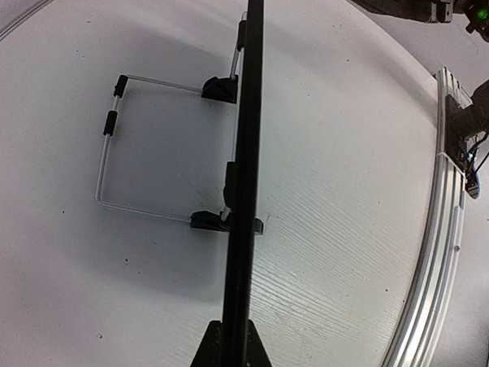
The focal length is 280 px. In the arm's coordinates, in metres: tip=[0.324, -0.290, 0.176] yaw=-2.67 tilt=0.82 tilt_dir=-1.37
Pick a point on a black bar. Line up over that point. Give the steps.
Black bar: pixel (237, 290)
Going straight down, the gripper lands at: (186, 299)
Gap right in the image ≈ -0.009 m, ignoring height (the point only appears right of the landing spot because of the viewpoint)
Gap up in the image ≈ 0.015 m
Image right, in the arm's axes = (cos(yaw), sin(yaw)) = (cos(-2.67), sin(-2.67)) = (-0.891, -0.454)
Image up, in the arm's axes = (-sin(yaw), cos(yaw)) = (0.454, -0.891)
Move = gap right × image right + gap up × image up = -0.009 × (-0.891, -0.454) + 0.015 × (0.454, -0.891) = (0.015, -0.009) m
Goal = tip + move = (0.324, -0.290) + (0.015, -0.009) = (0.339, -0.299) m
Length of the move = √(0.015² + (-0.009)²) = 0.017 m
Already lined up (within 0.02 m)? 0.017 < 0.02, so yes
